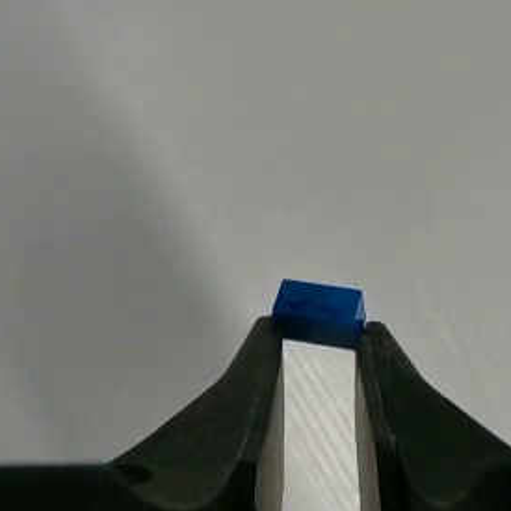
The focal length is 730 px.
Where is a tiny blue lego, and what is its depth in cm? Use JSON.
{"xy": [311, 313], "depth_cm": 13.3}
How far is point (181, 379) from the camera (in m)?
0.330
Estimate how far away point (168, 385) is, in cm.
32.8
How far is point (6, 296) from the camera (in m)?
0.323
